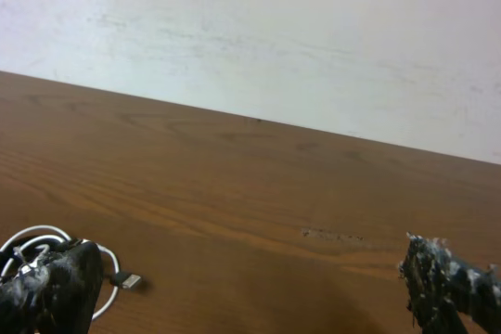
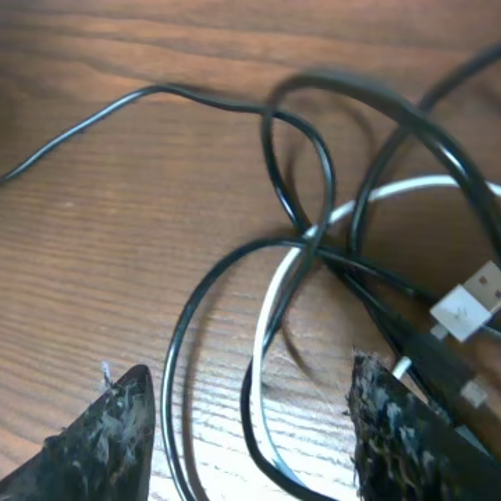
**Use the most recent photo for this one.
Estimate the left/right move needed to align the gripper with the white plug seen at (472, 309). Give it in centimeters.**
7.7 right

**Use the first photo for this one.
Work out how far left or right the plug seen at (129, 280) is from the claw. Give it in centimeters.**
10.3 left

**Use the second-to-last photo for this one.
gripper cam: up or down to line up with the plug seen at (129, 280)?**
down

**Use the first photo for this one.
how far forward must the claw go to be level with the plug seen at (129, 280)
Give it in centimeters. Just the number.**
12.2

